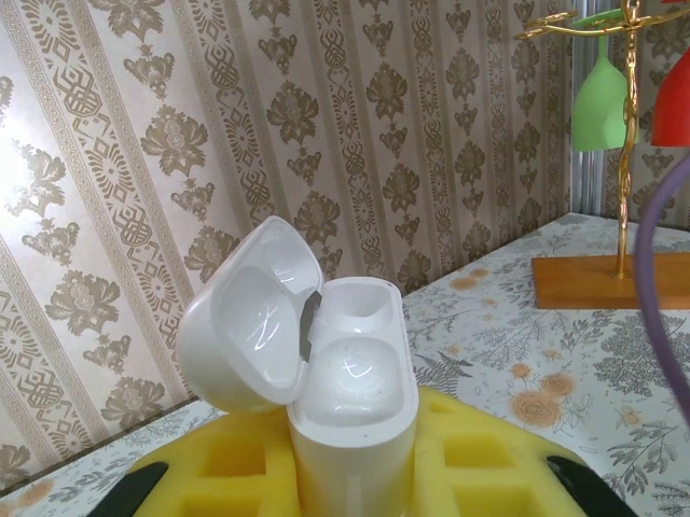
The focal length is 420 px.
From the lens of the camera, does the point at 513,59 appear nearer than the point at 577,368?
No

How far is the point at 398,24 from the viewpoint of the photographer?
0.549 m

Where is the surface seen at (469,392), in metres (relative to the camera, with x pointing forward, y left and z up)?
(0.436, -0.126, -0.139)

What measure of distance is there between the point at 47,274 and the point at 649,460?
0.567m

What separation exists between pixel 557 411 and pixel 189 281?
1.355ft

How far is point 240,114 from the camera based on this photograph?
0.476 m

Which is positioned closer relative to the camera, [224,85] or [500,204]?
[224,85]

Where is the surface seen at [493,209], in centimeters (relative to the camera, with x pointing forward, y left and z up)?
(73.2, -25.2, 8.7)

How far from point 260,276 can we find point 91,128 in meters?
0.421

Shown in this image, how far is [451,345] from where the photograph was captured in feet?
1.688

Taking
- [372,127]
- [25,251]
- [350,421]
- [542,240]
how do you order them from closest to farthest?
[350,421]
[25,251]
[372,127]
[542,240]

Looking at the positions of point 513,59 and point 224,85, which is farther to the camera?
point 513,59

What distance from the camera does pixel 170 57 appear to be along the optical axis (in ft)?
1.397

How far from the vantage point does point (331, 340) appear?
80 millimetres

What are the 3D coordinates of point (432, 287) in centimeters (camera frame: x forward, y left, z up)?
(65.5, -13.1, -4.3)

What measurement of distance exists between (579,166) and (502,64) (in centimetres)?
28.3

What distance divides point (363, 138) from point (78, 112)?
1.071 ft

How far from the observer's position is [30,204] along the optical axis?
39.6cm

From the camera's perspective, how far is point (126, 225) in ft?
1.453

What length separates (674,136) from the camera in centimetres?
50.9

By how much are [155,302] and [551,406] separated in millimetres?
431

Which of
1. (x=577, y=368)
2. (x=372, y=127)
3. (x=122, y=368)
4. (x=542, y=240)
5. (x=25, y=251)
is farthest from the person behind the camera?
(x=542, y=240)

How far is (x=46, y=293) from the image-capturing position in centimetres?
42.0
